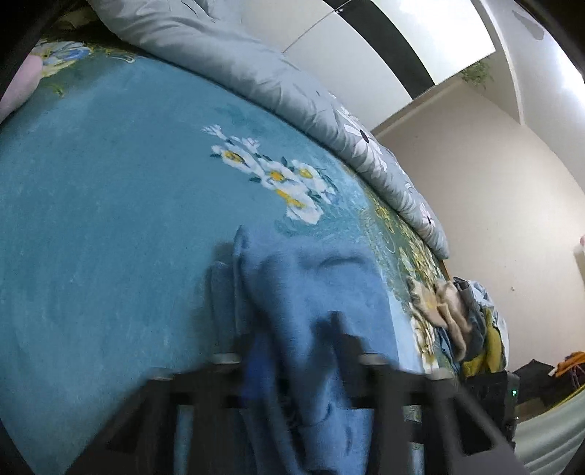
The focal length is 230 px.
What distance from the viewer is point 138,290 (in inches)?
4.24

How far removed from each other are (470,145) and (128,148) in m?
3.14

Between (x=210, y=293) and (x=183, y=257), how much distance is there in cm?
3.1

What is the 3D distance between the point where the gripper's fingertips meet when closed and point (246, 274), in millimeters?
38

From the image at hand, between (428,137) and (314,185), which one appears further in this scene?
(428,137)

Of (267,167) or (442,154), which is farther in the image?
(442,154)

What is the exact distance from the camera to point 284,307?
112 millimetres

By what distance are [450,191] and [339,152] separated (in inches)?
92.33

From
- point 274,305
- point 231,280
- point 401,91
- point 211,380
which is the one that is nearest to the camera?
point 211,380

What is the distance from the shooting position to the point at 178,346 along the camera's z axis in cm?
11.0

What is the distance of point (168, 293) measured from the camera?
0.398 feet

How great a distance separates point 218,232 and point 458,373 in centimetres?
68.7

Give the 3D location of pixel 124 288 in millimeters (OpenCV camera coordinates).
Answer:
(-100, 18, 101)

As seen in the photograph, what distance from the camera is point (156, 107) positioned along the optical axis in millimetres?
178

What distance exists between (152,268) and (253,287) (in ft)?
0.22

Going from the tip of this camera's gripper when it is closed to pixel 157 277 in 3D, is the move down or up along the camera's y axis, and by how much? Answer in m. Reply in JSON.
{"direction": "up", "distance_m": 0.022}

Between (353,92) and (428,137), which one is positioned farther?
(428,137)

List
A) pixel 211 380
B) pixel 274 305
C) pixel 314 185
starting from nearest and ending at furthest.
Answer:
pixel 211 380 → pixel 274 305 → pixel 314 185

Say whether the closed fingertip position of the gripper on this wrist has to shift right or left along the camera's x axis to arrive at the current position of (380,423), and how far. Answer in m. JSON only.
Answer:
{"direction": "right", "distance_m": 0.024}

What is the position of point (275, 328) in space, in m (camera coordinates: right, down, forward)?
(-0.010, 0.036, 0.108)

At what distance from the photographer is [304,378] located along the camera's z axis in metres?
0.10

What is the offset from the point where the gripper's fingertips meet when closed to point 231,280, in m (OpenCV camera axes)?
(-0.043, -0.019, 0.016)

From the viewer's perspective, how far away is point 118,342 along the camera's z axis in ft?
0.28

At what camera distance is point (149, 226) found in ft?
0.43

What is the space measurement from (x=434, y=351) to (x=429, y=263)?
44.3cm

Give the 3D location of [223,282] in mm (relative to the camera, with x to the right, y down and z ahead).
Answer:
(-49, 18, 146)

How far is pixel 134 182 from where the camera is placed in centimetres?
13.2
